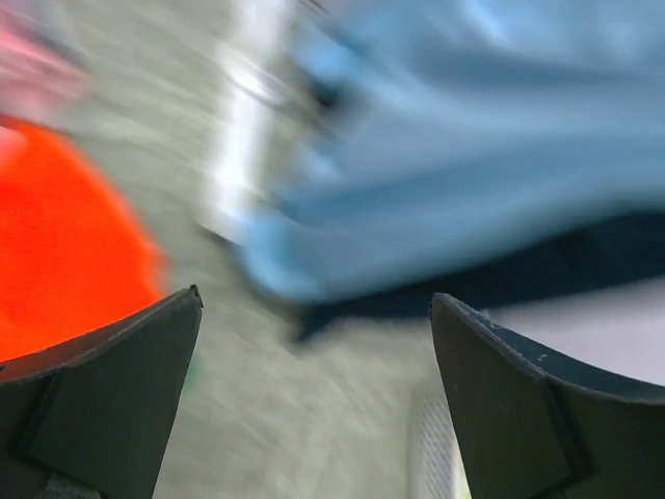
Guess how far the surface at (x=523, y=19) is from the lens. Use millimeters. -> 315 mm
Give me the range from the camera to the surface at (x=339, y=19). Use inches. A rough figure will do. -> 22 in
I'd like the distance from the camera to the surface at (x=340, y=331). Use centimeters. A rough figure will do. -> 48 cm
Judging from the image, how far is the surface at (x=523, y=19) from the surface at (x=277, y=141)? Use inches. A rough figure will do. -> 10 in
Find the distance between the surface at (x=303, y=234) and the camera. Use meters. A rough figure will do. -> 0.37 m
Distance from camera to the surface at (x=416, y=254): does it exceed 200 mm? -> yep
